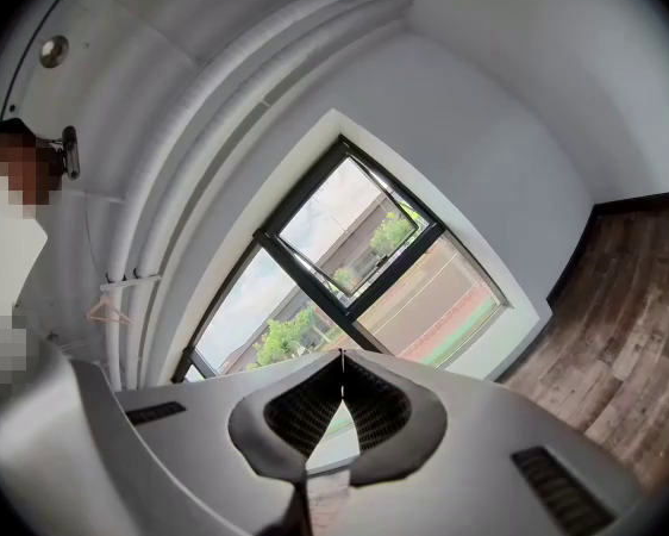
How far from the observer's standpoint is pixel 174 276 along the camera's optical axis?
108.2cm

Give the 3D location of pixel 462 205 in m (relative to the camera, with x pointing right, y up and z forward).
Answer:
(0.590, 0.285, 0.695)

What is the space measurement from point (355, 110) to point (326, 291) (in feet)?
3.583

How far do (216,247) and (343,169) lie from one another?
98.9 cm

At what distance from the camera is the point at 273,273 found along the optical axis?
4.344ft

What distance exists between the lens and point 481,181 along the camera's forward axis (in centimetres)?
65.2

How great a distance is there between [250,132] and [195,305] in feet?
4.089

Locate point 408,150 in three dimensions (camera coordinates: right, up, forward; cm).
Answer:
(35.3, 55.9, 72.3)

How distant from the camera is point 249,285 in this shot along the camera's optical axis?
54.01 inches

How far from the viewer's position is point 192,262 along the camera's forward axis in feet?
3.370

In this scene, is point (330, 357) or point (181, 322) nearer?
point (330, 357)

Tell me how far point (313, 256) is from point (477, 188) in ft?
3.585

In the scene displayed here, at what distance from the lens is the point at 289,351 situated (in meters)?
1.433

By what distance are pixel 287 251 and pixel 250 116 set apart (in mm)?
850

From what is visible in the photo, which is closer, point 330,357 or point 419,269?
point 330,357

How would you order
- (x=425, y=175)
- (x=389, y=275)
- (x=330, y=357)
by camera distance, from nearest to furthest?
(x=330, y=357)
(x=425, y=175)
(x=389, y=275)

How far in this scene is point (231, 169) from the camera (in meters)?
0.883

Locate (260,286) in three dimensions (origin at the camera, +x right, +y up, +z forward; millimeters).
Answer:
(-583, -147, 1360)

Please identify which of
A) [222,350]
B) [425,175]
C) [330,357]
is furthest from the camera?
[222,350]

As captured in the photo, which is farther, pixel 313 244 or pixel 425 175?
pixel 313 244

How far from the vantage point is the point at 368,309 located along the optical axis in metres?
1.260

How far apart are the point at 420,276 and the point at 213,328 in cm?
187.5

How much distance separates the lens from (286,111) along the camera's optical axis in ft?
2.622
